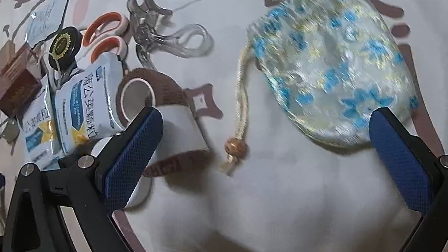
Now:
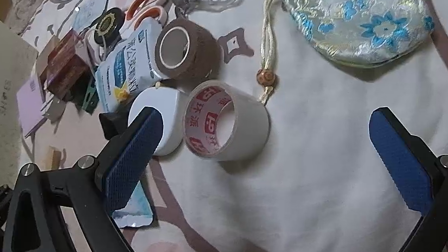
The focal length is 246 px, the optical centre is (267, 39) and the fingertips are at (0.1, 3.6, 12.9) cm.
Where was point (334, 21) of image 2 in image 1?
[313, 91]
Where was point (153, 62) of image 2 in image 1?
[113, 111]
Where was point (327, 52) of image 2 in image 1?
[305, 128]
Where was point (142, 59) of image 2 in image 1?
[100, 103]
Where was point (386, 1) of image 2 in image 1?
[371, 74]
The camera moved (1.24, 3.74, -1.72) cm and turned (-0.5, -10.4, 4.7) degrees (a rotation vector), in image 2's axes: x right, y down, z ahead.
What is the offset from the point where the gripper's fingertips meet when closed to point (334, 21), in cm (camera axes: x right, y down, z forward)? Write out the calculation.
Match in image 1: (313, 91)
Lens distortion: small
With the camera's turn undone = (313, 91) rotated by (0.5, 10.4, -4.7) degrees = (366, 85)
Parallax in y = 85 - 21 = 64 px
Pixels from centre = 85 - 39 = 46 px
Depth = (focal length * move down - pixels from centre * move ahead) / parallax = (246 * 3.74 - 46 * (-1.72)) / 64 = (920.04 - (-79.12)) / 64 = 999.16 / 64 = 15.6 cm
Right of the camera ~ 4.4 cm
Down from the camera ~ -1.2 cm
Offset = (right, down, depth) - fingertips = (4.4, -1.2, 15.6) - (0.1, 3.6, 12.9) = (4.3, -4.8, 2.7) cm
Would closing now pinch that exact spot? no
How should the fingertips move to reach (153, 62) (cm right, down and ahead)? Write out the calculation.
Match in image 1: (113, 111)
Lens distortion: too large to triangulate
Depth ~ 17.6 cm
Right of the camera ~ -8.8 cm
Down from the camera ~ 1.8 cm
Offset = (right, down, depth) - fingertips = (-8.8, 1.8, 17.6) - (0.1, 3.6, 12.9) = (-8.9, -1.8, 4.7) cm
Would closing now pinch that exact spot? no
